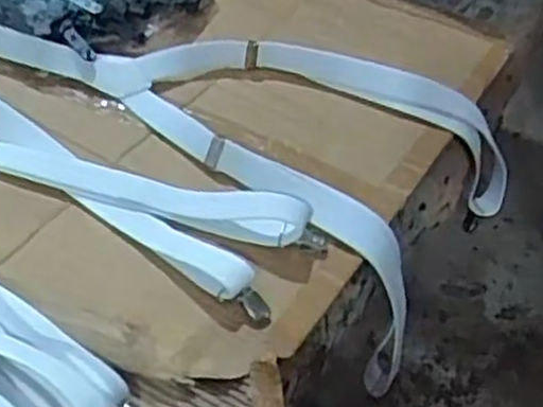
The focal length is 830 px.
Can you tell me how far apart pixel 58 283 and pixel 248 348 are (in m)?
0.14

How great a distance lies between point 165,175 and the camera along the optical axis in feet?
2.10

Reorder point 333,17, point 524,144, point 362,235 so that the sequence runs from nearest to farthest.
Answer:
point 362,235, point 333,17, point 524,144

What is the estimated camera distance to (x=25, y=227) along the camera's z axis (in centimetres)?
59.2

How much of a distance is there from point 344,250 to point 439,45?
0.30 m

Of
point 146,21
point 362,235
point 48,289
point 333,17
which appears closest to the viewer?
point 48,289

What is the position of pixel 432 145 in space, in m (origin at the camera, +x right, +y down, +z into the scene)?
(0.136, -0.049, 0.706)

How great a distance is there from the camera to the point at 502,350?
1.57 metres

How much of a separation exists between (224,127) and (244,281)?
7.16 inches

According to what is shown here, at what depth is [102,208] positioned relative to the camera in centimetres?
60.3

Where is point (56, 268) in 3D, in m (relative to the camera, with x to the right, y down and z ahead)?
(-0.149, 0.045, 0.567)

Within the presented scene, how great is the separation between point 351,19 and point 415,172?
0.23 metres

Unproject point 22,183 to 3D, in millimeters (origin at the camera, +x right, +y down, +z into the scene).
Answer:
(-186, -15, 611)

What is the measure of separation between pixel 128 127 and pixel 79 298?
0.18m

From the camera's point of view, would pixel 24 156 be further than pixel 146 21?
No

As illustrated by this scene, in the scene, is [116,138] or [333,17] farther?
[333,17]

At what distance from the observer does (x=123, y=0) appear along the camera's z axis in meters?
0.73

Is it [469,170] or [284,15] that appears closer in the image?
[469,170]

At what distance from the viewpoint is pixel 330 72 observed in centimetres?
73.4

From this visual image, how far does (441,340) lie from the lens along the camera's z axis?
61.11 inches

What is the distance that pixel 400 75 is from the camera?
2.380 feet

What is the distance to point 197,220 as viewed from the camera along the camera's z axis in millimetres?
599

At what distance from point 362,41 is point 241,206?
0.31 meters
